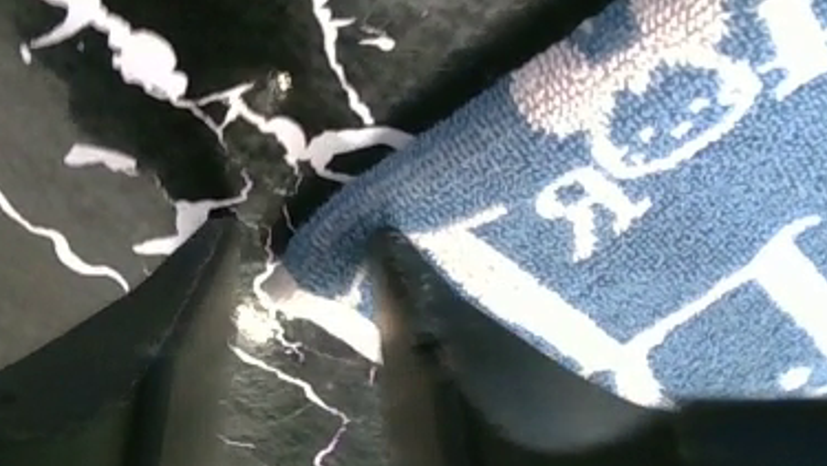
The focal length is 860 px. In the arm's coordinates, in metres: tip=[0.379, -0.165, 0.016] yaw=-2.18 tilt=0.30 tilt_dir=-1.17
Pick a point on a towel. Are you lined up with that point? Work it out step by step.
Towel: pixel (739, 191)
Where the gripper would land: (303, 243)
Error right in the image: about 0.070 m
Error up in the image: about 0.015 m
Image right, in the arm's axes = (cos(yaw), sin(yaw)) = (cos(-2.18), sin(-2.18)) = (-0.572, -0.820)
Image up, in the arm's axes = (-sin(yaw), cos(yaw)) = (0.820, -0.572)
Move = error right * image right + error up * image up = 0.070 * (-0.572, -0.820) + 0.015 * (0.820, -0.572) = (-0.028, -0.066) m
Goal = tip + move = (0.379, -0.165) + (-0.028, -0.066) = (0.351, -0.231) m
Distance to move = sqrt((-0.028)^2 + (-0.066)^2) = 0.072 m
Lined up (within 0.02 m)? 0.072 >= 0.02, so no
